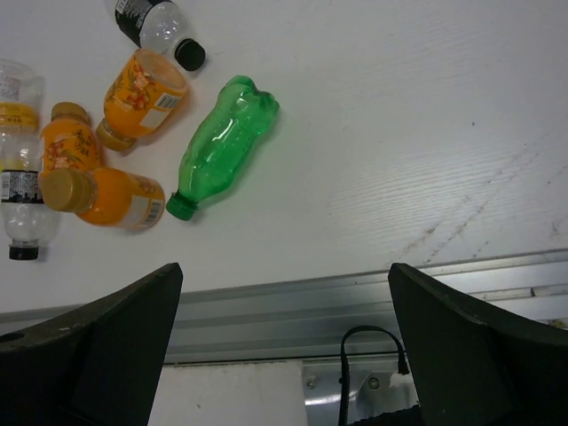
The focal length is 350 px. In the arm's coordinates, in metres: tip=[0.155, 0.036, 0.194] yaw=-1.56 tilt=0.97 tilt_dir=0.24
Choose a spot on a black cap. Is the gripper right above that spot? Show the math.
Black cap: at (190, 53)
Spot straight below the gripper: (351, 256)
Gap right in the image ≈ -0.165 m
Gap up in the image ≈ 0.222 m
Image right, in the arm's axes = (cos(yaw), sin(yaw)) = (cos(-1.56), sin(-1.56)) = (0.011, -1.000)
Image up, in the arm's axes = (-sin(yaw), cos(yaw)) = (1.000, 0.011)
Move = gap right × image right + gap up × image up = -0.165 × (0.011, -1.000) + 0.222 × (1.000, 0.011) = (0.220, 0.167) m
Goal = tip + move = (0.155, 0.036) + (0.220, 0.167) = (0.375, 0.203) m
Distance to move = √(0.220² + 0.167²) = 0.276 m
Lined up (within 0.02 m)? 0.276 ≥ 0.02, so no
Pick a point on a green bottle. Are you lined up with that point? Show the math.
Green bottle: at (245, 111)
Spot straight below the gripper: (351, 256)
Gap right in the image ≈ -0.090 m
Gap up in the image ≈ 0.140 m
Image right, in the arm's axes = (cos(yaw), sin(yaw)) = (cos(-1.56), sin(-1.56)) = (0.011, -1.000)
Image up, in the arm's axes = (-sin(yaw), cos(yaw)) = (1.000, 0.011)
Move = gap right × image right + gap up × image up = -0.090 × (0.011, -1.000) + 0.140 × (1.000, 0.011) = (0.139, 0.092) m
Goal = tip + move = (0.155, 0.036) + (0.139, 0.092) = (0.294, 0.128) m
Distance to move = √(0.139² + 0.092²) = 0.167 m
Lined up (within 0.02 m)? 0.167 ≥ 0.02, so no
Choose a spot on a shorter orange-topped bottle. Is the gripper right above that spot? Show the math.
Shorter orange-topped bottle: at (107, 197)
Spot straight below the gripper: (351, 256)
Gap right in the image ≈ -0.219 m
Gap up in the image ≈ 0.059 m
Image right, in the arm's axes = (cos(yaw), sin(yaw)) = (cos(-1.56), sin(-1.56)) = (0.011, -1.000)
Image up, in the arm's axes = (-sin(yaw), cos(yaw)) = (1.000, 0.011)
Move = gap right × image right + gap up × image up = -0.219 × (0.011, -1.000) + 0.059 × (1.000, 0.011) = (0.057, 0.220) m
Goal = tip + move = (0.155, 0.036) + (0.057, 0.220) = (0.212, 0.256) m
Distance to move = √(0.057² + 0.220²) = 0.227 m
Lined up (within 0.02 m)? 0.227 ≥ 0.02, so no
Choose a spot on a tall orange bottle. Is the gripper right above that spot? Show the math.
Tall orange bottle: at (67, 139)
Spot straight below the gripper: (351, 256)
Gap right in the image ≈ -0.306 m
Gap up in the image ≈ 0.132 m
Image right, in the arm's axes = (cos(yaw), sin(yaw)) = (cos(-1.56), sin(-1.56)) = (0.011, -1.000)
Image up, in the arm's axes = (-sin(yaw), cos(yaw)) = (1.000, 0.011)
Move = gap right × image right + gap up × image up = -0.306 × (0.011, -1.000) + 0.132 × (1.000, 0.011) = (0.129, 0.307) m
Goal = tip + move = (0.155, 0.036) + (0.129, 0.307) = (0.284, 0.343) m
Distance to move = √(0.129² + 0.307²) = 0.333 m
Lined up (within 0.02 m)? 0.333 ≥ 0.02, so no
